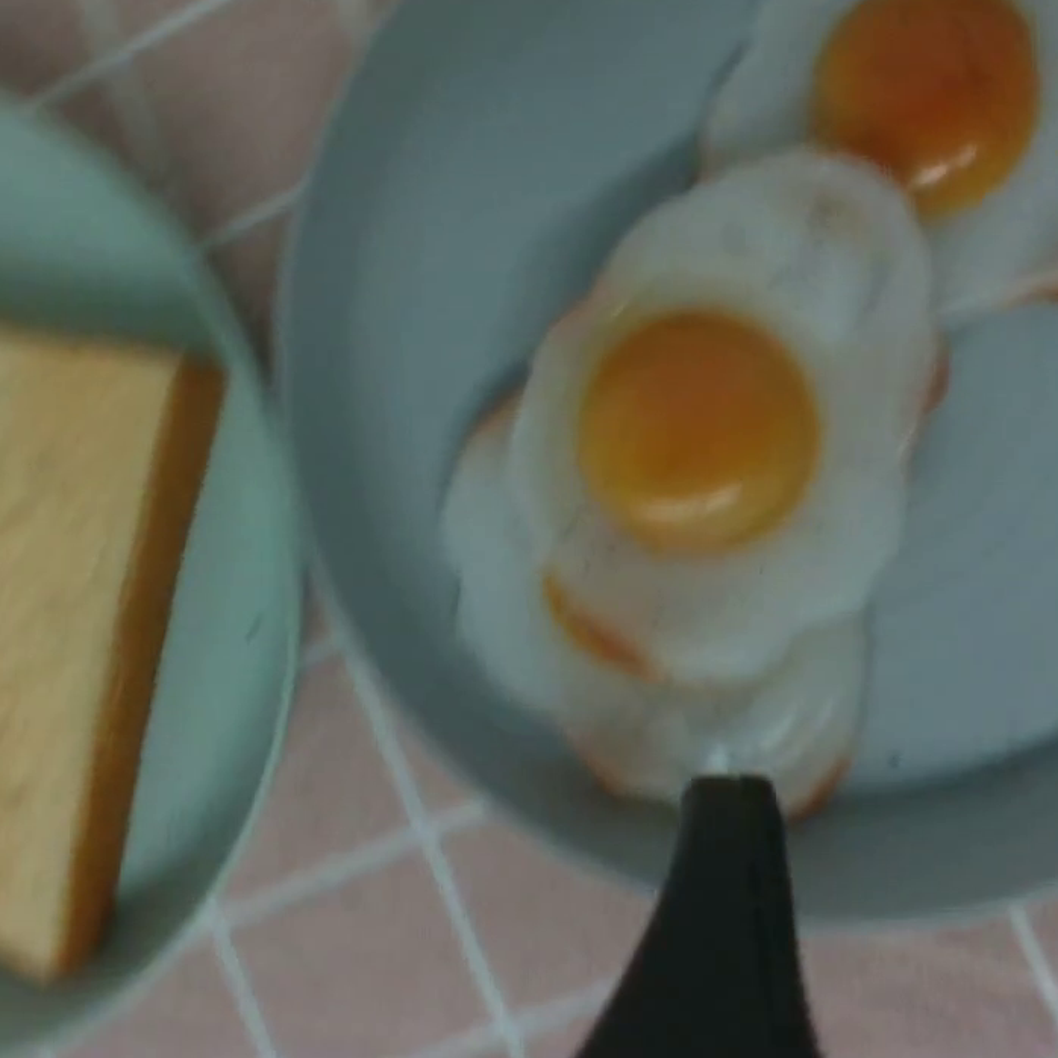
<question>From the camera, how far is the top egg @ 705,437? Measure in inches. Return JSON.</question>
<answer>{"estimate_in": 8.9}</answer>
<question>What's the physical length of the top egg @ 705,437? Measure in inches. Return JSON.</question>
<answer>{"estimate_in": 3.7}</answer>
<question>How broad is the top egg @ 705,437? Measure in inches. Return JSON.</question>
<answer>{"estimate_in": 2.6}</answer>
